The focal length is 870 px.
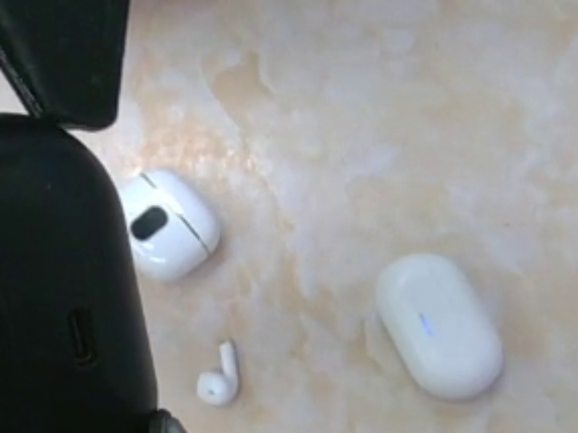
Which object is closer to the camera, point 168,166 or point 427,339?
point 427,339

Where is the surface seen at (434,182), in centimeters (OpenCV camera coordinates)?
(6.6, -1.5, 44.8)

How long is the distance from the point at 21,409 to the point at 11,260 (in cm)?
2.2

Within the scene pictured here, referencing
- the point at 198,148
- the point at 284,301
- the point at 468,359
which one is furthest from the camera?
the point at 198,148

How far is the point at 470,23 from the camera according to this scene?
47.8 centimetres

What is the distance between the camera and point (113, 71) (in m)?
0.134

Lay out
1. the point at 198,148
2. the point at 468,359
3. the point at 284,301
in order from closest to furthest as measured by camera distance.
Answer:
the point at 468,359 < the point at 284,301 < the point at 198,148

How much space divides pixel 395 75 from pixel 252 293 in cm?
13.2

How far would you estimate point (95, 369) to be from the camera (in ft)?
0.417

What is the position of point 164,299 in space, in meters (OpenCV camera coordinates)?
(-0.061, 0.040, 0.426)

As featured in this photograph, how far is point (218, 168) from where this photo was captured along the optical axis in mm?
451

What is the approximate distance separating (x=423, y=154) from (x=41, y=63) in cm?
34.4

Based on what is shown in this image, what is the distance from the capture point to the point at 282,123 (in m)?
0.459

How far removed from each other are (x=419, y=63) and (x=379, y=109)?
0.103 ft

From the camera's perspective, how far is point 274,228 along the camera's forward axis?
44.0 centimetres

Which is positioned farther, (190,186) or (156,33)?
(156,33)

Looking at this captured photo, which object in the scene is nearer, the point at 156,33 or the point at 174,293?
the point at 174,293

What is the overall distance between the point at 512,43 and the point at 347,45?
0.254 feet

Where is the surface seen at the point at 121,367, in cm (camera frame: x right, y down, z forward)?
(-2.5, 2.3, 13.1)

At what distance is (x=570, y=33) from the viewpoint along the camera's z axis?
47.5cm

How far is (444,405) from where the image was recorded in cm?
41.1

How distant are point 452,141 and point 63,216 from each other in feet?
1.153

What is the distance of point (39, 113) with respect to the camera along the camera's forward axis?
0.127 metres
